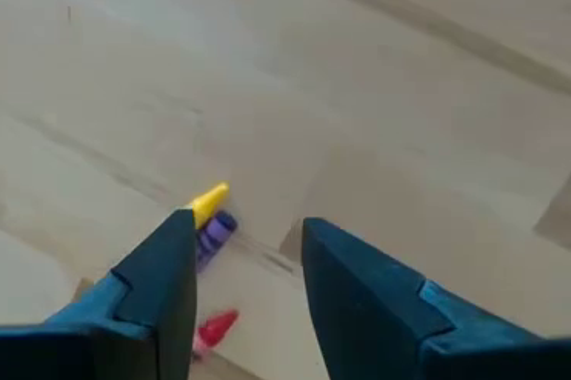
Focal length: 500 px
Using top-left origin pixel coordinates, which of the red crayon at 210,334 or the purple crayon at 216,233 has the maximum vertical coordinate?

the red crayon

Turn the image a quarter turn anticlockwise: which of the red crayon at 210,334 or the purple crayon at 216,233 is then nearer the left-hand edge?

the purple crayon

